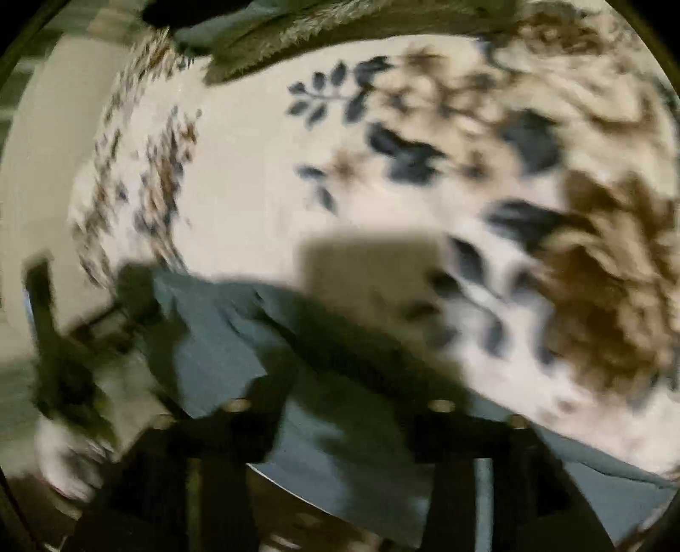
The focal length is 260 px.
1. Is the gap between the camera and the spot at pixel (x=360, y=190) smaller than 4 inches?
No
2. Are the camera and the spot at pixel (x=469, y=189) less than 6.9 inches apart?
Yes
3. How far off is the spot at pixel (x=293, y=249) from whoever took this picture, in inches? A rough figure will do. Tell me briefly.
7 inches.
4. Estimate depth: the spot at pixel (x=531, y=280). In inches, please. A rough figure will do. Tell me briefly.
Roughly 4 inches.
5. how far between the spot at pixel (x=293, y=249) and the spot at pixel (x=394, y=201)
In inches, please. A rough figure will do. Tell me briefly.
Around 3 inches.
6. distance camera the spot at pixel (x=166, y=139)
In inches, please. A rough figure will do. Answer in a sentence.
Its depth is about 12 inches.
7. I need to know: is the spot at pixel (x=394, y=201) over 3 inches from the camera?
Yes
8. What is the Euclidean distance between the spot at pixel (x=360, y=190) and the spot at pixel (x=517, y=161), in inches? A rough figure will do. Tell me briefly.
approx 4 inches
